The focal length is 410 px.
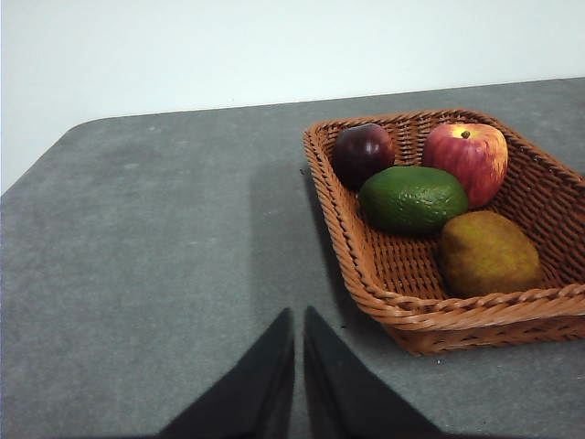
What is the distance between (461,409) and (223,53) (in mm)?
601

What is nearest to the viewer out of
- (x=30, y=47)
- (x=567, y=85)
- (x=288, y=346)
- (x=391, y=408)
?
(x=391, y=408)

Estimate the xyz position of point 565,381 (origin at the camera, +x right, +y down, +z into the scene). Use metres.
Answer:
(0.151, 0.092, 0.236)

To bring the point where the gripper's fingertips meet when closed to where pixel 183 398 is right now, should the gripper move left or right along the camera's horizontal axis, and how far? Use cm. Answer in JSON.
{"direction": "left", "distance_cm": 6.7}

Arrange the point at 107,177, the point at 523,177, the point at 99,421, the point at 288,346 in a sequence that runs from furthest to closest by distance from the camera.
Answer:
the point at 107,177, the point at 523,177, the point at 99,421, the point at 288,346

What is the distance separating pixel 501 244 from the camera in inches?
10.09

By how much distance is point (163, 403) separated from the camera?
0.774ft

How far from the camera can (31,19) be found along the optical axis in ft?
1.957

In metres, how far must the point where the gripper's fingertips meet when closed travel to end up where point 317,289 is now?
0.188

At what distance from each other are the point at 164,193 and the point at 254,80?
31.7 cm

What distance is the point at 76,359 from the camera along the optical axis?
26.6cm

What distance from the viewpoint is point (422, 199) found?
314 millimetres

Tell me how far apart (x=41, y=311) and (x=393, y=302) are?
0.838ft

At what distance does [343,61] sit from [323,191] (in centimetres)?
44.9

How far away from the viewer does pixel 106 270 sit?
1.124 ft

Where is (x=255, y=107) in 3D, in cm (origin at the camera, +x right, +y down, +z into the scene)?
(-7.4, -19.0, 70.1)

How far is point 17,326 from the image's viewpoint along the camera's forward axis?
0.292 metres

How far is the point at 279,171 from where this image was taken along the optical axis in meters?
0.486

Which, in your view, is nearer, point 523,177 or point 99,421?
point 99,421

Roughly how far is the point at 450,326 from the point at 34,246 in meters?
0.360

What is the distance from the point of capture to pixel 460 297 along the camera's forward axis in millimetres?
272

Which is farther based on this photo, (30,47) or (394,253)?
(30,47)

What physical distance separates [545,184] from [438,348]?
182 millimetres

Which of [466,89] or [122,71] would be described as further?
[466,89]

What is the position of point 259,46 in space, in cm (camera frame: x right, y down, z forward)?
(-6.4, -27.5, 65.8)

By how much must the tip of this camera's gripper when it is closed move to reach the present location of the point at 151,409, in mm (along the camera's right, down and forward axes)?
(-84, 76, 110)

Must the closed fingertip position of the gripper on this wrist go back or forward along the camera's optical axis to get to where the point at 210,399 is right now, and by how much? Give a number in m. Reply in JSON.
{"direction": "back", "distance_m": 0.046}
